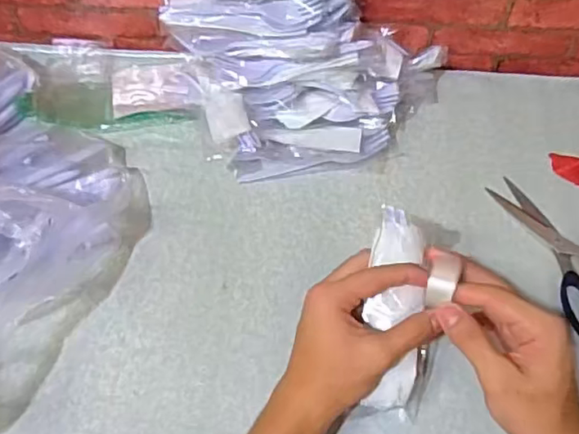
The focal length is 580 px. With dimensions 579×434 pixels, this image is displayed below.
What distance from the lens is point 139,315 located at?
1.584 feet

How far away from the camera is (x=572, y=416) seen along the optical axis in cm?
36.3

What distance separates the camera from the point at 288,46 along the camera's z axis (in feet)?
1.771

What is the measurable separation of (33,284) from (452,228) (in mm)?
359

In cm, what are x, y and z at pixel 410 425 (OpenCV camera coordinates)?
(9.1, 15.7, 43.0)

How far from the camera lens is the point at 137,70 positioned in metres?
0.631

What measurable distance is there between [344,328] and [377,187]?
193 millimetres

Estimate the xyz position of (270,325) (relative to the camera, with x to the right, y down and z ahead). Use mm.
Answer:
(-15, 90, 478)

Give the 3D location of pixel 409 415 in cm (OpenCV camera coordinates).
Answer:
(9.1, 15.1, 43.3)

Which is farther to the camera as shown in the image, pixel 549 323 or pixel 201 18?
pixel 201 18

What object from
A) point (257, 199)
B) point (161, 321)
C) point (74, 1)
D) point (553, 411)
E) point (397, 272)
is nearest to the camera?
point (553, 411)

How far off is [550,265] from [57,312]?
419mm

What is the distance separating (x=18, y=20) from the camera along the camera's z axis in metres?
0.641

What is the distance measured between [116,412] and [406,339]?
0.734ft

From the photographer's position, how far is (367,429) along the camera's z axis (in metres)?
0.430

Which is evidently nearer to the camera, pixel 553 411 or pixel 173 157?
pixel 553 411

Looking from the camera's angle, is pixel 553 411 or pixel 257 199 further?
pixel 257 199

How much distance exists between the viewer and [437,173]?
0.558m

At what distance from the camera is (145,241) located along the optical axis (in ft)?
1.709

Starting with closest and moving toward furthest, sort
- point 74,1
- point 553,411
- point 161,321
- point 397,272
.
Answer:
point 553,411
point 397,272
point 161,321
point 74,1

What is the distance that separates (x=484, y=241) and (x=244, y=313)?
226mm

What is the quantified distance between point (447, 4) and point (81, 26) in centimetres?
39.3

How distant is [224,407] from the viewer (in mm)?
439
